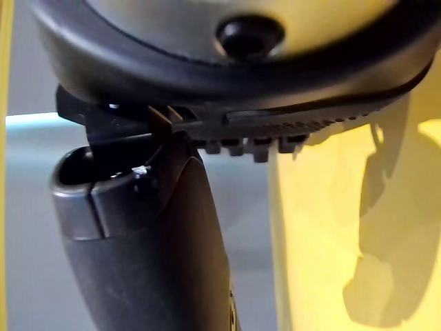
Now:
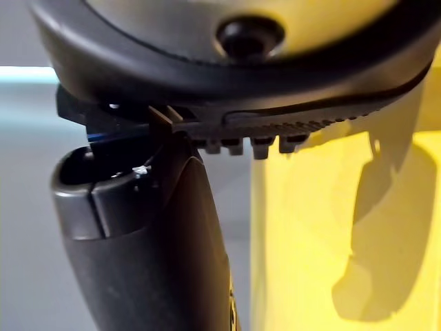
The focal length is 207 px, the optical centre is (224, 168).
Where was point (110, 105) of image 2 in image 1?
on the gripper
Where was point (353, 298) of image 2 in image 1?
out of view
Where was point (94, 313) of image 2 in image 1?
on the gripper
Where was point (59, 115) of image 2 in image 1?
on the gripper
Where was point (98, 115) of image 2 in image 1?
on the gripper
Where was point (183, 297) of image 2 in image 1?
on the gripper
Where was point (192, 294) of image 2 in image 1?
on the gripper
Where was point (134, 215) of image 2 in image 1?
on the gripper
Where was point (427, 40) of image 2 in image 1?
on the gripper
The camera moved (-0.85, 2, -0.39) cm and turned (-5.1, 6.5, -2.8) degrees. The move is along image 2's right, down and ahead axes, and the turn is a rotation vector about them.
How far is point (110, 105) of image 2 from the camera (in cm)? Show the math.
Same point in image 1: it moves with the camera, so can't triangulate
Depth by eye ≈ 6.3 cm
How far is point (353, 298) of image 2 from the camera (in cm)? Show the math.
Same point in image 1: out of view, so can't triangulate
Depth by eye ≈ 12.4 cm
